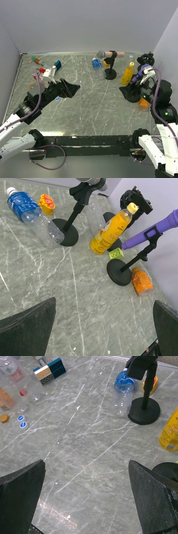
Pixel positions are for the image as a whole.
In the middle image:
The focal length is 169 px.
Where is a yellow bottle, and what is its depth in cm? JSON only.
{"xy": [107, 232], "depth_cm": 56.0}
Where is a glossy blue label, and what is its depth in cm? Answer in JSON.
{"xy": [19, 201], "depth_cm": 47.7}
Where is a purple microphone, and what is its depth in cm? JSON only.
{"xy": [159, 227], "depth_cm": 49.1}
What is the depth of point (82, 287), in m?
0.532
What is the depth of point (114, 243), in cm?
69.6
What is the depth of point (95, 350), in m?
0.463
